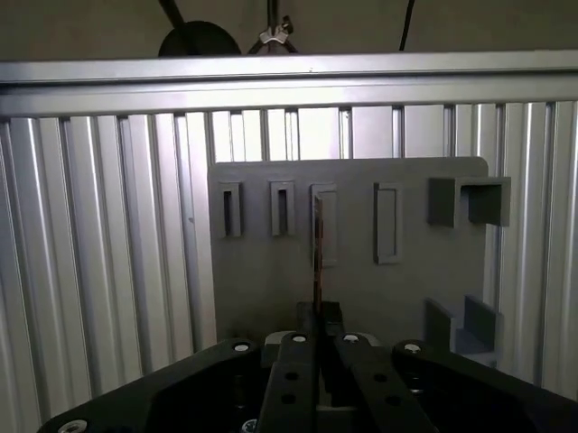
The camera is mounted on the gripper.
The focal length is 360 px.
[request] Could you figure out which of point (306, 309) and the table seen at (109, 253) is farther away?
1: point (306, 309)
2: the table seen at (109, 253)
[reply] 2
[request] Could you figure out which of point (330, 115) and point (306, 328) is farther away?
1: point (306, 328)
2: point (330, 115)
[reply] 2
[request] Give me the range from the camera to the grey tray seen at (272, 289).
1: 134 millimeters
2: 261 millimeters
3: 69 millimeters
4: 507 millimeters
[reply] 2
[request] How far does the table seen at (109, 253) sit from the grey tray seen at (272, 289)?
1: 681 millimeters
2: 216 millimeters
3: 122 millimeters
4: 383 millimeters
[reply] 3
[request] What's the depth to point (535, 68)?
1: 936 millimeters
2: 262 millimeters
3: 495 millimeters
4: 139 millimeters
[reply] 2
